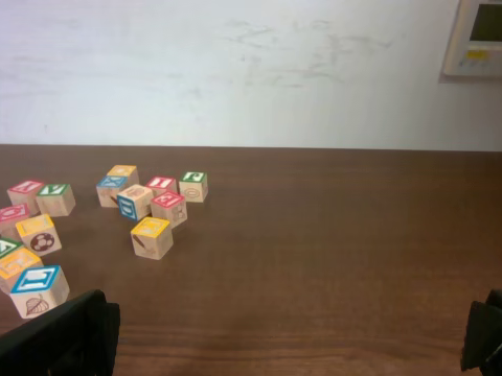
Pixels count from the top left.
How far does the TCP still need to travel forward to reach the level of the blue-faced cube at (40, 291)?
14.3 cm

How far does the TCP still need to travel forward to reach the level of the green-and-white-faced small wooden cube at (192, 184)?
33.6 cm

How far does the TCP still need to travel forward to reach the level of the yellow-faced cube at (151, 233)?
22.4 cm

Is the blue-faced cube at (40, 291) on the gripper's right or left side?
left

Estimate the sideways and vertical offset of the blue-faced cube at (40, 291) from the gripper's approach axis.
19.5 cm to the left, then 12.3 cm down

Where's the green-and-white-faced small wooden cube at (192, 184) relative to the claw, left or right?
left

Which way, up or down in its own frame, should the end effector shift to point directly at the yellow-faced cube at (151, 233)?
down

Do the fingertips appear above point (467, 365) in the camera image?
yes

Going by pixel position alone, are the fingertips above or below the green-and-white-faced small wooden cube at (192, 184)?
below

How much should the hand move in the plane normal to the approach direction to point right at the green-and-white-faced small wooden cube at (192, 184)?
11.0 cm to the left, then 11.1 cm down

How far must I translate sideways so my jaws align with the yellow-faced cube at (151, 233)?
12.9 cm to the left

